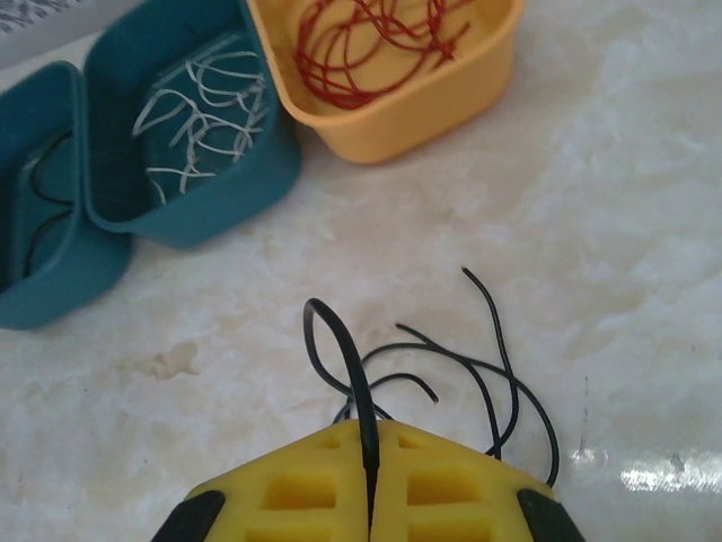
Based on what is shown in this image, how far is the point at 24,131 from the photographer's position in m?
0.458

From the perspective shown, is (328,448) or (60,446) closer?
(328,448)

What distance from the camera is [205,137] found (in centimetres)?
39.8

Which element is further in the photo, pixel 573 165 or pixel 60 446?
pixel 60 446

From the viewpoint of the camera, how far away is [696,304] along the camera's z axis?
226mm

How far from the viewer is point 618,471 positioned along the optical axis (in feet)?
0.696

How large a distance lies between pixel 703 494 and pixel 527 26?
0.312 meters

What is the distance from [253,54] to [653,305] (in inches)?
15.18

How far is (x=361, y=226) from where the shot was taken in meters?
0.312

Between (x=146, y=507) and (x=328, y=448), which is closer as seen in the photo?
(x=328, y=448)

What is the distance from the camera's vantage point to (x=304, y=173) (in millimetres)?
348

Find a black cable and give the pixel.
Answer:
[359,384]

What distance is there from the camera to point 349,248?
0.310 meters

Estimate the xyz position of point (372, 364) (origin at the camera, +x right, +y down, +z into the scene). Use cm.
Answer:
(0.7, 5.4, 27.4)

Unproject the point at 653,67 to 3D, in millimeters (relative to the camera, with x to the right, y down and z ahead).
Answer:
(186, -133, 280)

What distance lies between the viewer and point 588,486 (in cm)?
21.4

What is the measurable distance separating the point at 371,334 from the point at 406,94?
0.478 feet

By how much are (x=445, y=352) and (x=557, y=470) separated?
82 millimetres
